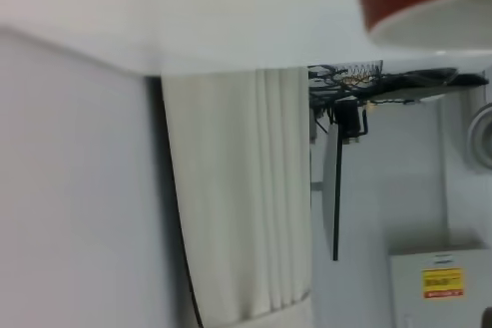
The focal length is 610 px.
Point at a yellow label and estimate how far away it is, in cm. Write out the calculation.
Pixel: (442, 282)
Edges: (422, 284), (464, 282)
Size in pixels = sqrt((464 - 422)^2 + (284 - 282)^2) = 42 px
Physical size: about 24.1 cm
Distance = focal length * physical size / size in pixels = 610 * 24.1 / 42 = 350.0 cm
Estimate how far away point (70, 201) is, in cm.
53.1
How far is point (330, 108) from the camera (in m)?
2.302
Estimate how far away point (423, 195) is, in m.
3.560
